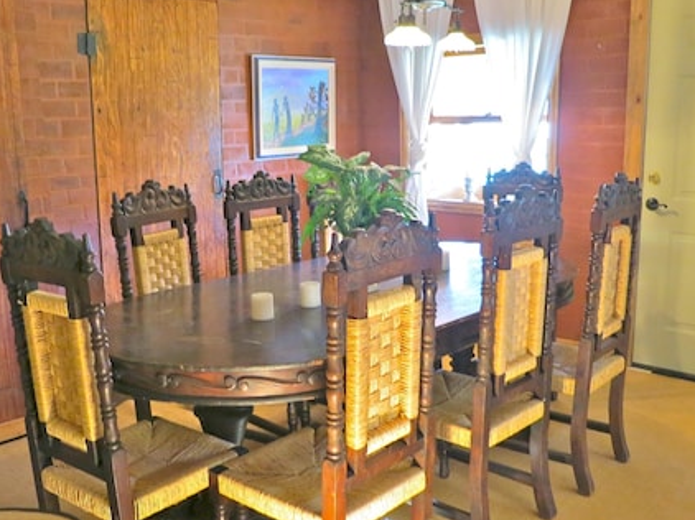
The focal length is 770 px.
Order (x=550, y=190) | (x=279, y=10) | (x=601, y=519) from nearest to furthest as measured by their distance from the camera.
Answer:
(x=601, y=519), (x=550, y=190), (x=279, y=10)

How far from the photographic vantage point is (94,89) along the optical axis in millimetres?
3895

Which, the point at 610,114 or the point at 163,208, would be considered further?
the point at 610,114

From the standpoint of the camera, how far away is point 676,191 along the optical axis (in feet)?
13.8

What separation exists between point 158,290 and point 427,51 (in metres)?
2.69

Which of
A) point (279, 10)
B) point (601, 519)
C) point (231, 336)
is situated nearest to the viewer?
point (231, 336)

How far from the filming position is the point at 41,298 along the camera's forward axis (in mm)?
2055

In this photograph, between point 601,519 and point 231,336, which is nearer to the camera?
point 231,336

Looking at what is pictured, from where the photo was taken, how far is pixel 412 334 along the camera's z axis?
6.96 ft

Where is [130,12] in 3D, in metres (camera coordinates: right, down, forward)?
(-1.14, -1.31, 4.01)

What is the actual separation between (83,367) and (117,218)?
1.26m

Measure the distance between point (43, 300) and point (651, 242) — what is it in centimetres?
338

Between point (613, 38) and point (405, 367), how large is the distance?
9.59ft

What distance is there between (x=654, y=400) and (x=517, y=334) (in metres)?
1.73

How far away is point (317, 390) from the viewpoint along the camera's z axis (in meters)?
2.13

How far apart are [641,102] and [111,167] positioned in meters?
2.86

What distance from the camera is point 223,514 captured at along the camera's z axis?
7.62 ft

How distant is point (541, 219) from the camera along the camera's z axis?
2.62 m

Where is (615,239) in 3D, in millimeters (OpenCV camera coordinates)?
(1028, -80, 3014)

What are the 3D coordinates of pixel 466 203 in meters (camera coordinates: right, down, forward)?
(0.77, -0.37, 5.05)

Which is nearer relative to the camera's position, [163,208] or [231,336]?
[231,336]

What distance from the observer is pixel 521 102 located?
4.56 m

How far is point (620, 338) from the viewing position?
3219mm
